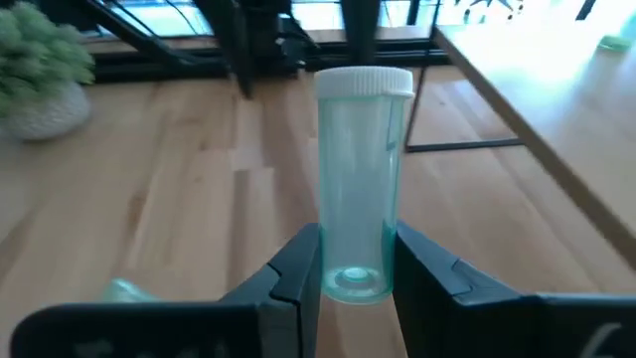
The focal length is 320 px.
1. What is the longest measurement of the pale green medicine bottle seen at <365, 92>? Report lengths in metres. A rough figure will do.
0.07 metres end to end.
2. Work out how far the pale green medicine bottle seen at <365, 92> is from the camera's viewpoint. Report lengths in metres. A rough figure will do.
It's about 0.08 metres away.
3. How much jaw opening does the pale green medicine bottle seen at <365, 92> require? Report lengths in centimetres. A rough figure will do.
About 2 centimetres.
